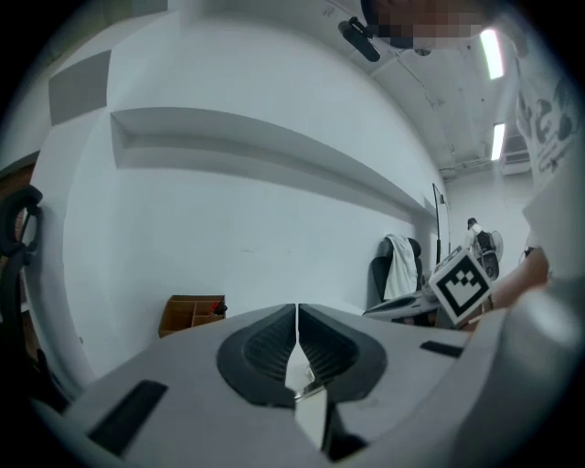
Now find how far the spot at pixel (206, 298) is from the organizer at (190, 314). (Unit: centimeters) approx. 7.8 centimeters
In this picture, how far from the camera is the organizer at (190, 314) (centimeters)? approx. 33.6 centimeters
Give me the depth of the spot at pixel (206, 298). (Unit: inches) approx. 15.9 inches
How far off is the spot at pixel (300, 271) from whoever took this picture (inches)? approx. 23.4 inches
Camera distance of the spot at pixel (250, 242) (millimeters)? approx. 510 millimeters
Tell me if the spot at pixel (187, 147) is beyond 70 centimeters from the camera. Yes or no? no
